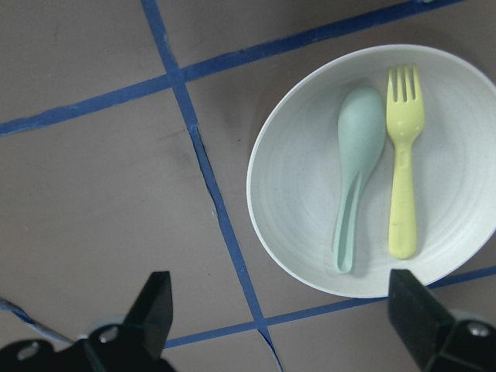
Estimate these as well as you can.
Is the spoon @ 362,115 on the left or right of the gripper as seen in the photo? right
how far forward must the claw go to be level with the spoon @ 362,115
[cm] 11.3
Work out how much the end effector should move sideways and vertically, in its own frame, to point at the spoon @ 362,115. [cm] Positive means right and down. [6.2, -6.6]
